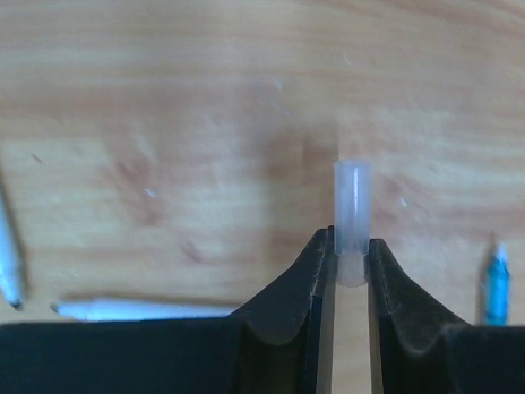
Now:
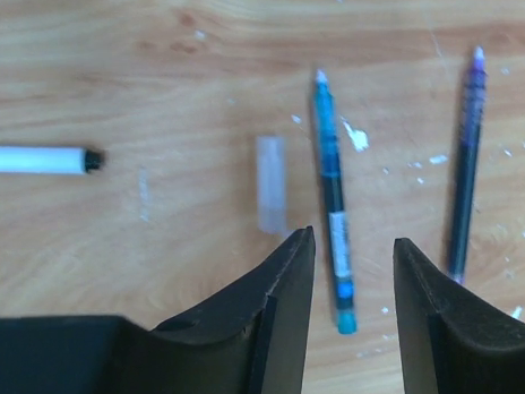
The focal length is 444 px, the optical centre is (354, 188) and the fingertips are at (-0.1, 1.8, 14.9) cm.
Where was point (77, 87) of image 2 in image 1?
[277, 251]
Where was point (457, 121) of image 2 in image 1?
out of view
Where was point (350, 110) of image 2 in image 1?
out of view
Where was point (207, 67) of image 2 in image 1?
[405, 234]
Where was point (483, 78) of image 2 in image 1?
out of view
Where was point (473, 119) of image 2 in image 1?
out of view
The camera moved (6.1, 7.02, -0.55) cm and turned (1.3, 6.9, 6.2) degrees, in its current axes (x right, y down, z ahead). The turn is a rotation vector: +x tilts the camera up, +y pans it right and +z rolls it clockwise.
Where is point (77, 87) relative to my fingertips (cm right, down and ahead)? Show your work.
Same point in image 1: (277, 251)
Lens distortion: small
With the camera's turn undone = (277, 251) rotated by (-1.3, -6.9, -6.2) degrees = (228, 274)
Parallax in y = 274 - 87 = 187 px
Pixels from centre = 274 - 188 = 86 px
Depth = (focal length * move down - pixels from centre * move ahead) / parallax = (444 * 7.02 - 86 * (-0.55)) / 187 = (3116.88 - (-47.3)) / 187 = 3164.18 / 187 = 16.9 cm
Right of the camera ~ -10.7 cm
Down from the camera ~ -3.9 cm
Offset = (right, down, depth) - fingertips = (-10.7, -3.9, 16.9) - (-0.1, 1.8, 14.9) = (-10.6, -5.7, 2.0) cm
Between the fingers? no
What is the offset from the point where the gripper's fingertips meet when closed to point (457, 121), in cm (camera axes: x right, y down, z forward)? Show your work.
Same point in image 1: out of view, so can't triangulate
Estimated depth ~ 21.2 cm
Right of the camera = (x - centre x) * depth / focal length = (457 - 354) * 21.2 / 444 = 4.9 cm
Down from the camera = (y - centre y) * depth / focal length = (121 - 188) * 21.2 / 444 = -3.2 cm
Offset = (right, down, depth) - fingertips = (4.9, -3.2, 21.2) - (-0.1, 1.8, 14.9) = (5.0, -5.0, 6.3) cm
Between the fingers? no
